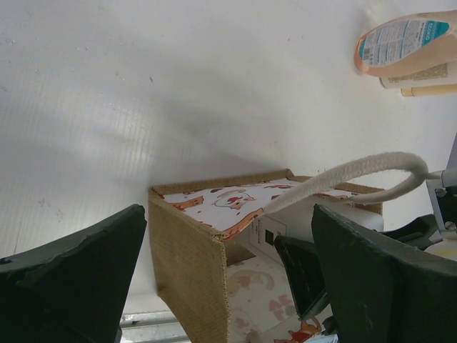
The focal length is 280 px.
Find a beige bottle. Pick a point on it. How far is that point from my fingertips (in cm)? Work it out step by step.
Where the fingertips would meet: pixel (228, 208), depth ≈ 14.9 cm
Beige bottle: pixel (413, 43), depth ≈ 39.3 cm
Forward = object depth - fingertip depth = 39.3 - 14.9 = 24.4 cm
Right of the fingertips ≈ 26.2 cm
Down from the fingertips ≈ -20.4 cm
Total distance = √(forward² + right² + down²) = √(24.4² + 26.2² + (-20.4)²) = 41.2 cm
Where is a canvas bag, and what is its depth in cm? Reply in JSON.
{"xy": [193, 254], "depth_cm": 24.3}
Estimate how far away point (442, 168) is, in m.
0.729
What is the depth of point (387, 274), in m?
0.072
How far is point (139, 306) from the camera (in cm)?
33.9
